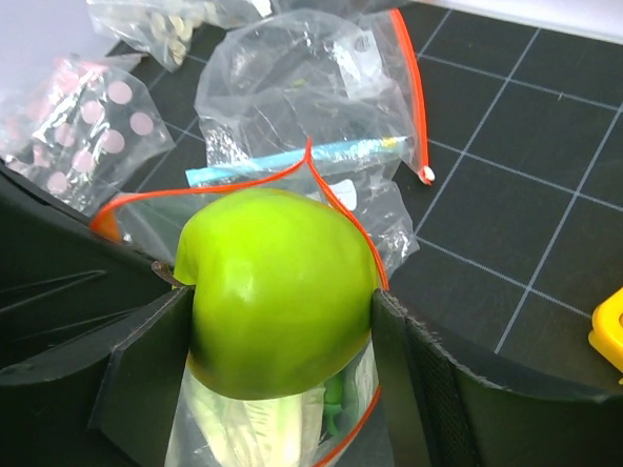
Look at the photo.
end effector to the yellow plastic tray at [605, 337] axial - 53 millimetres.
the yellow plastic tray at [605, 337] left-right relation to gripper - Right.
